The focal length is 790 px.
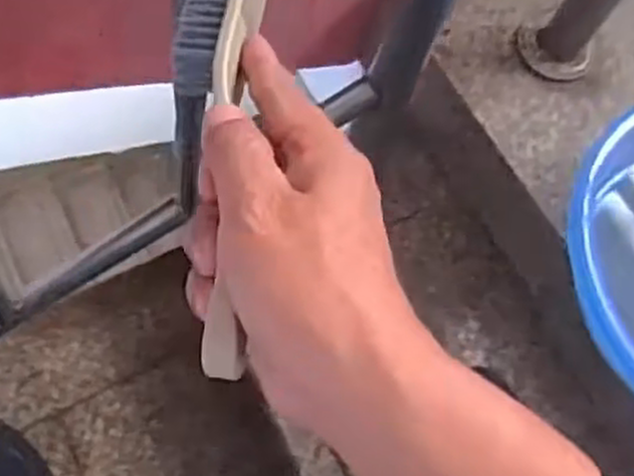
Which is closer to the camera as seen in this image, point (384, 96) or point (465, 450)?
point (465, 450)

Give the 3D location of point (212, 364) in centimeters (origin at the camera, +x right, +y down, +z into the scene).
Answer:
(-4.1, 4.7, 30.9)

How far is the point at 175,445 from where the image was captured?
3.118ft

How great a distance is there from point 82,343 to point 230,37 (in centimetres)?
69.0

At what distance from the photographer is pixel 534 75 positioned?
0.872 meters

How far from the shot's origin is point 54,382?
3.123 ft

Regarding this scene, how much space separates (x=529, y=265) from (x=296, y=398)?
0.650 metres

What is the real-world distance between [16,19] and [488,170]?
54.2 cm

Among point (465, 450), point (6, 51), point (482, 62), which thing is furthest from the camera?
point (482, 62)

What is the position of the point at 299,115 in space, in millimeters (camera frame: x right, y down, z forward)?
(-7, -52, 333)

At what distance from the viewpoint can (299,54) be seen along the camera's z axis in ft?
3.214

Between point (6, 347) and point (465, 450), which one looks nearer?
point (465, 450)

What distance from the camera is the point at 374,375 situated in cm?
28.6

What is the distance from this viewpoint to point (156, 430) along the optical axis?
0.954 m

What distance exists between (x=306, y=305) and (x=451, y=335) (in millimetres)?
641

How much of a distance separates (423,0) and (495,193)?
1.300 ft

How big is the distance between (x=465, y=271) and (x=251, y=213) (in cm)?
67.0

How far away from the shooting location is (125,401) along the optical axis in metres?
0.960

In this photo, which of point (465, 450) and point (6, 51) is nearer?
point (465, 450)

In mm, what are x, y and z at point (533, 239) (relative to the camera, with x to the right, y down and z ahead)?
(235, -3, 916)

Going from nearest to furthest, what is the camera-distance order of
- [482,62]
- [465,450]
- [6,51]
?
[465,450]
[6,51]
[482,62]

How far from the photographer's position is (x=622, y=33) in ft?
2.935

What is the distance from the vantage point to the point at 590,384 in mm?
881
